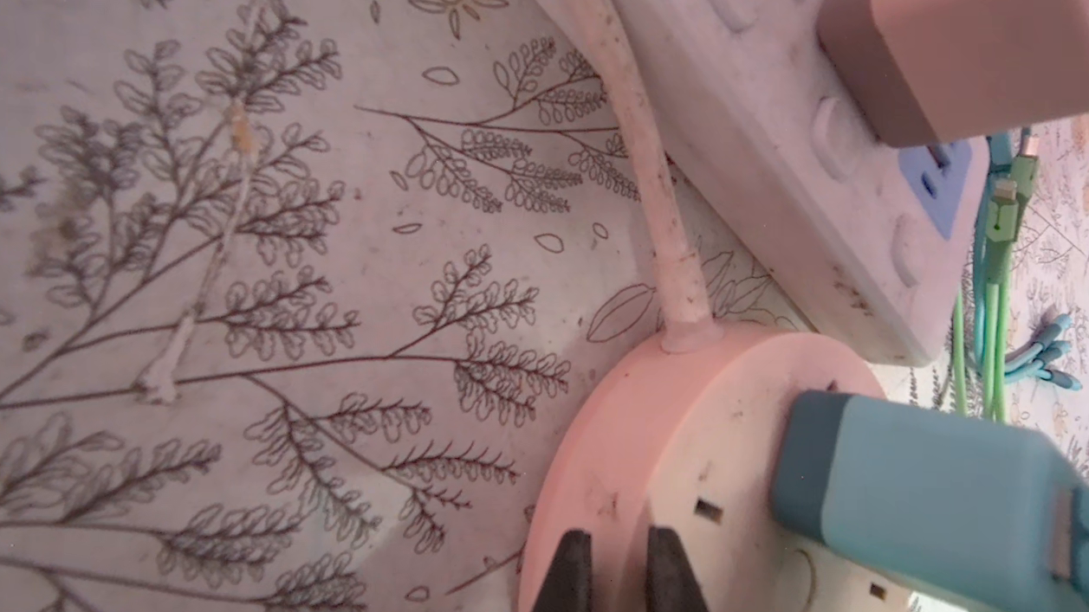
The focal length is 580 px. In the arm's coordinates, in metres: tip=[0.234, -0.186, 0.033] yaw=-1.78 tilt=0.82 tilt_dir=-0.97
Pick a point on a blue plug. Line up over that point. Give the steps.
Blue plug: pixel (912, 485)
Where the gripper would land: (606, 558)
Gap right in the picture ~ 0.039 m
Gap up in the picture ~ 0.011 m
Picture right, in the arm's axes = (cos(yaw), sin(yaw)) = (cos(-1.78), sin(-1.78)) = (-0.208, -0.978)
Picture up, in the arm's axes = (-sin(yaw), cos(yaw)) = (0.978, -0.208)
Move = gap right * picture right + gap up * picture up = 0.039 * (-0.208, -0.978) + 0.011 * (0.978, -0.208) = (0.003, -0.040) m
Goal = tip + move = (0.234, -0.186) + (0.003, -0.040) = (0.237, -0.226) m
Length of the move = sqrt(0.003**2 + (-0.040)**2) = 0.040 m
Lined up already (within 0.02 m)? 0.040 >= 0.02, so no
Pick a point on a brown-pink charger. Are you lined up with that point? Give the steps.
Brown-pink charger: pixel (975, 15)
Where the gripper would land: (606, 558)
Gap right in the picture ~ 0.056 m
Gap up in the picture ~ 0.089 m
Picture right, in the arm's axes = (cos(yaw), sin(yaw)) = (cos(-1.78), sin(-1.78)) = (-0.208, -0.978)
Picture up, in the arm's axes = (-sin(yaw), cos(yaw)) = (0.978, -0.208)
Move = gap right * picture right + gap up * picture up = 0.056 * (-0.208, -0.978) + 0.089 * (0.978, -0.208) = (0.075, -0.073) m
Goal = tip + move = (0.234, -0.186) + (0.075, -0.073) = (0.309, -0.259) m
Length of the move = sqrt(0.075**2 + (-0.073)**2) = 0.105 m
Lined up (within 0.02 m)? 0.105 >= 0.02, so no
